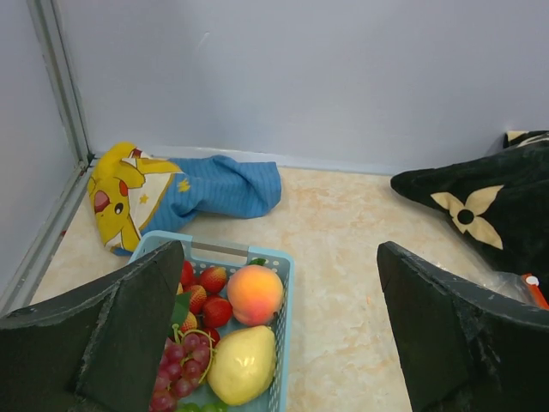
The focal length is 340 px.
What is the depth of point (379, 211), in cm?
71.0
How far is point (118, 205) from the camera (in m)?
0.526
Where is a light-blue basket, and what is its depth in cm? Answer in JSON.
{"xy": [202, 394], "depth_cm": 37.6}
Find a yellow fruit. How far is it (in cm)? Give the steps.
Location: (241, 373)
Edges: (214, 355), (273, 374)
Apparent size = √((273 - 214)² + (374 - 355)²) = 62 px
Real size ≈ 6.8 cm
Depth = focal length × real size / apparent size = 340 × 6.8 / 62 = 37.3 cm
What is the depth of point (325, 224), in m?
0.653
